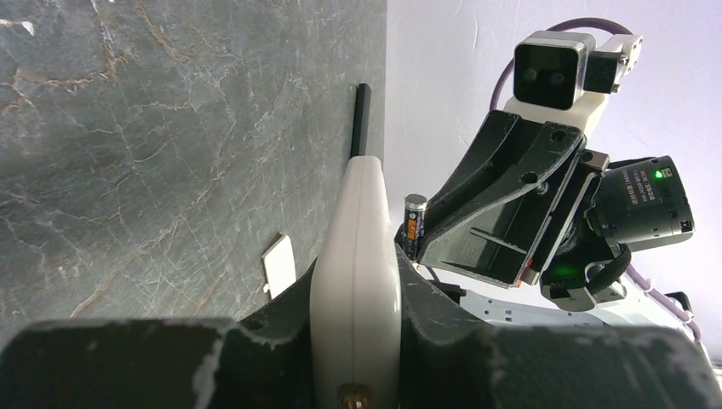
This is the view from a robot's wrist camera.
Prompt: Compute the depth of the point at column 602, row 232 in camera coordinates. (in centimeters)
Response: Close to 27.3 centimeters.

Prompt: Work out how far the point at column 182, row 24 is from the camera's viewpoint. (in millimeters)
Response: Maybe 155 millimeters.

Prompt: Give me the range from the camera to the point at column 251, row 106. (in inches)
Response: Estimated at 8.5 inches.

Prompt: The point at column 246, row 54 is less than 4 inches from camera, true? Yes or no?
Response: no

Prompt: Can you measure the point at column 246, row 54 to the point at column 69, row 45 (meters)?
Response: Close to 0.107 meters.

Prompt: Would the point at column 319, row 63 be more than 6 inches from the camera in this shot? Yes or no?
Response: yes

